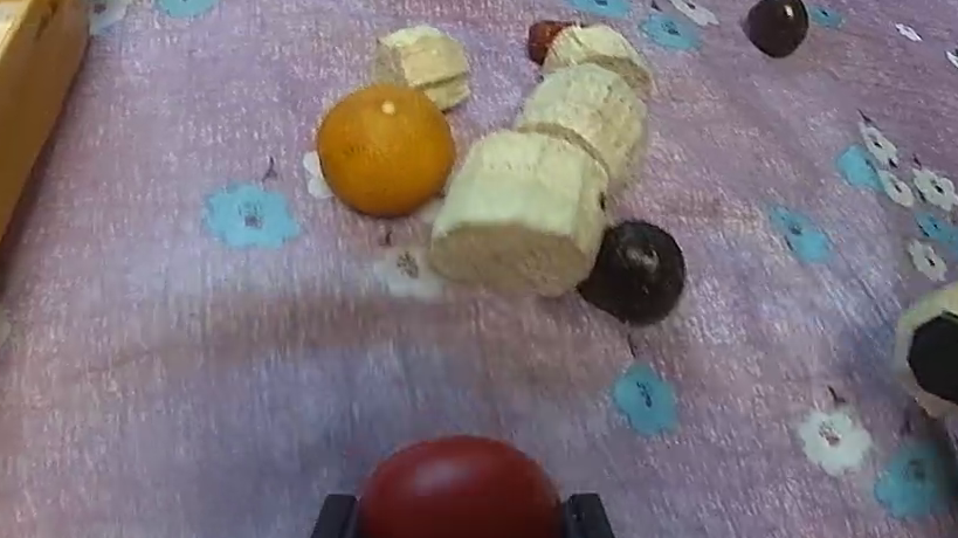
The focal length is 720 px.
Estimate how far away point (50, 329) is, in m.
0.140
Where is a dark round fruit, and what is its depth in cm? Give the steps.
Position in the image: (634, 270)
Edge pixels: (616, 318), (661, 228)
Apparent size = sqrt((661 - 616)**2 + (318 - 228)**2) = 101 px
True size ~ 2.4 cm
Distance = focal length * true size / apparent size = 720 * 2.4 / 101 = 17.1 cm
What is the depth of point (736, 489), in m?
0.156
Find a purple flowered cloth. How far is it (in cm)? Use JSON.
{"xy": [260, 340], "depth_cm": 15.1}
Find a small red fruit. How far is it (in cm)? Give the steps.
Position in the image: (461, 522)
Edge pixels: (359, 523), (562, 523)
Apparent size = 562 - 359 = 203 px
True size ~ 3.2 cm
Distance = focal length * true size / apparent size = 720 * 3.2 / 203 = 11.3 cm
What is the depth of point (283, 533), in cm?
13.1
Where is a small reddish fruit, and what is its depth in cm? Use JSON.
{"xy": [546, 36], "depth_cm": 21.0}
